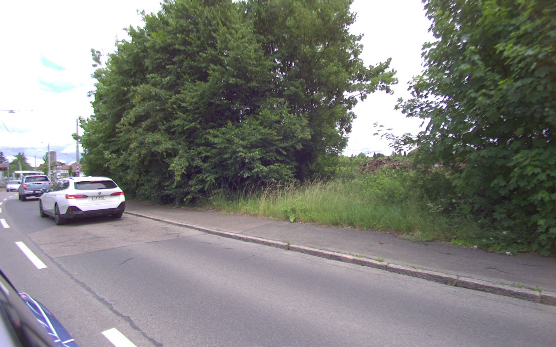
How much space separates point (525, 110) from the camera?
4473 mm

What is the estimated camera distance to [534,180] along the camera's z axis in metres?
4.43

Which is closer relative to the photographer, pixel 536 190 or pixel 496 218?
pixel 536 190

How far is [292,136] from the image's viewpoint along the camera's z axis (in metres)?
11.7

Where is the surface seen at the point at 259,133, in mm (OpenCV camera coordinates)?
(-526, -1396, 10659)

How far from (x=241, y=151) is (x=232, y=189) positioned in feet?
6.94

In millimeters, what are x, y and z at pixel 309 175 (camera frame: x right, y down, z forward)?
(1904, 147, 15130)

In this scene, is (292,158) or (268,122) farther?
(292,158)

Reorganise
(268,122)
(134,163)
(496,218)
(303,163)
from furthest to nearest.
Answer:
(303,163), (134,163), (268,122), (496,218)

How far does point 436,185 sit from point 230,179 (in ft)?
21.9

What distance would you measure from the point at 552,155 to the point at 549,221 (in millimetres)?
958

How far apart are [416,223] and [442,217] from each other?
575 mm

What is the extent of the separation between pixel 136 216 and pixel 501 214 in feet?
35.9

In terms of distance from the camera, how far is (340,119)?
1931 centimetres

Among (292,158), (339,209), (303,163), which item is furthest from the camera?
(303,163)

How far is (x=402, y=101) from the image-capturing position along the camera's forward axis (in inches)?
298

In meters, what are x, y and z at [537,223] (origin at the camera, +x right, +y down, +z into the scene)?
(4.44, 0.84, 4.87)

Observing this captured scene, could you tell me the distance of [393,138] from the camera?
23.4ft

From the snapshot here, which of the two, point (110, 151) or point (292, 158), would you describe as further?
point (110, 151)

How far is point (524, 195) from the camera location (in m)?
4.94

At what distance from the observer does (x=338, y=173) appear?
15.4 meters

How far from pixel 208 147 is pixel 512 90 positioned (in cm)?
993

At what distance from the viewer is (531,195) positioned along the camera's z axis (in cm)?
488
